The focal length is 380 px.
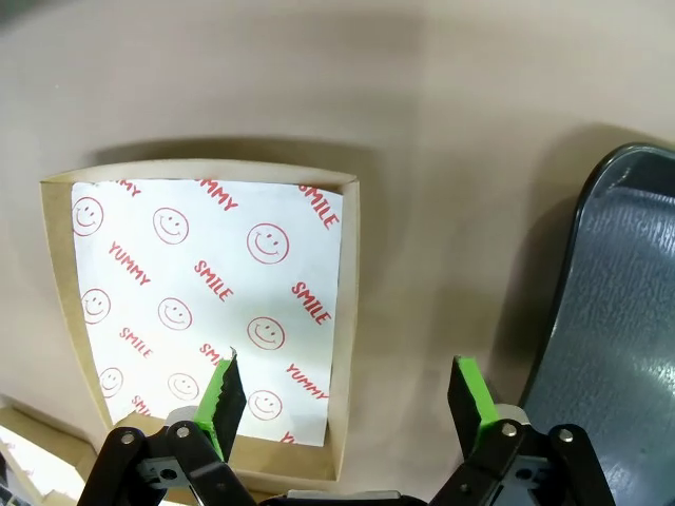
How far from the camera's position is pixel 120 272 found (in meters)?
0.17

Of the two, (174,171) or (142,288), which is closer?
(174,171)

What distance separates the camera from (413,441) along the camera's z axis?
0.19 m

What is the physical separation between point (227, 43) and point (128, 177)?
0.07m

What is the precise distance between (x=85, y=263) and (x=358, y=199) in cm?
12.9

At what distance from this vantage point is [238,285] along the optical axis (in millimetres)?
165

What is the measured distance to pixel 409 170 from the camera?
14.1cm

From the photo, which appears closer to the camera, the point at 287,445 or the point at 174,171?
the point at 174,171

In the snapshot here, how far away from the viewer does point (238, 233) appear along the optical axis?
0.15 metres

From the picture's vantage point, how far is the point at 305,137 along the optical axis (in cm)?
14.0

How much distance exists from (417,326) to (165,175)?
0.410 feet

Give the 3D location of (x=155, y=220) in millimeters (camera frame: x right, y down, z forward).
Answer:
(-81, -18, 156)

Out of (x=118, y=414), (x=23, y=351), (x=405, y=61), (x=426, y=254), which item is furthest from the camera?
(x=23, y=351)

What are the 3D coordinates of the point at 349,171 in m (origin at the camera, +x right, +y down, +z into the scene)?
(0.004, -0.034, 0.143)

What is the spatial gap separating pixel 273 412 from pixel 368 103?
6.14 inches

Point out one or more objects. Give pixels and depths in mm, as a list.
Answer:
- empty box (201, 274): 164 mm

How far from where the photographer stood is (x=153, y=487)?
84 millimetres

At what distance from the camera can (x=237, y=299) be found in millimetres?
168
